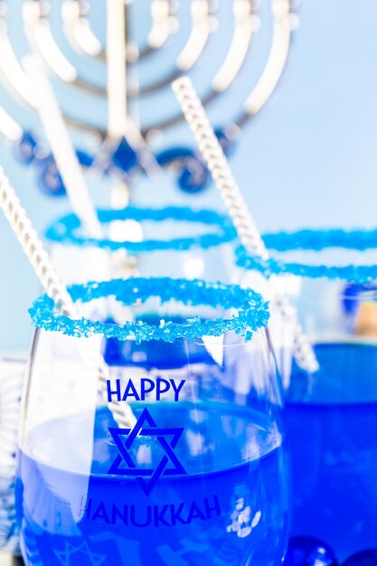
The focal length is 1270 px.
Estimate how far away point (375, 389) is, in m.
0.445
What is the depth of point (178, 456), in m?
0.379
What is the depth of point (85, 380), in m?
0.388
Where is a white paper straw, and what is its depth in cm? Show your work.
Pixel: (237, 204)
Edges: (177, 80), (313, 370)
Apparent size = sqrt((313 - 177)^2 + (370 - 80)^2) = 320 px
Real size ≈ 11.5 cm
Depth = focal length * real size / apparent size = 1270 * 11.5 / 320 = 45.6 cm
